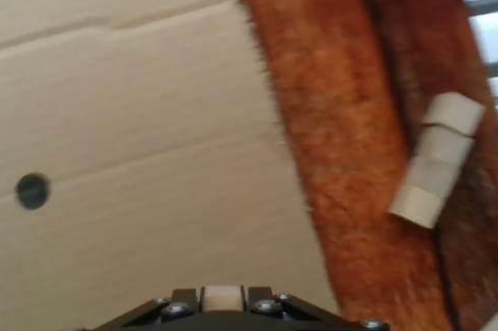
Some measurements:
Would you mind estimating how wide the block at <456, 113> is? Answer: 2.0 cm
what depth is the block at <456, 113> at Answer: 26.9 cm
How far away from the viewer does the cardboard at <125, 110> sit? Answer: 28.1 cm
